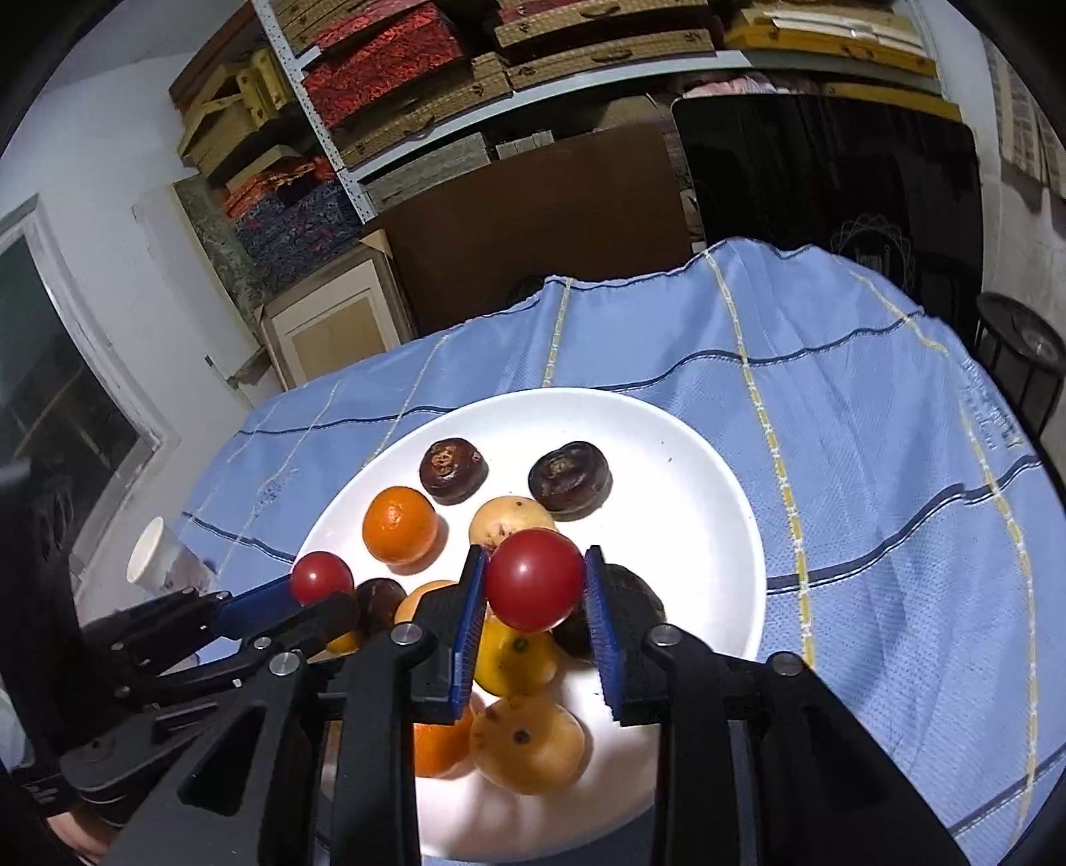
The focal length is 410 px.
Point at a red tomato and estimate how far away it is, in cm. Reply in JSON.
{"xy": [534, 575], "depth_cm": 10.5}
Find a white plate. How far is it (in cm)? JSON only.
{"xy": [675, 518], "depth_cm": 18.8}
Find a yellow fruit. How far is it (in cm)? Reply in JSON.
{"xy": [527, 744], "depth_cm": 11.4}
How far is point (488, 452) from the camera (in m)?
0.264
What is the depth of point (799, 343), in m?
0.252
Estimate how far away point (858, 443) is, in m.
0.179
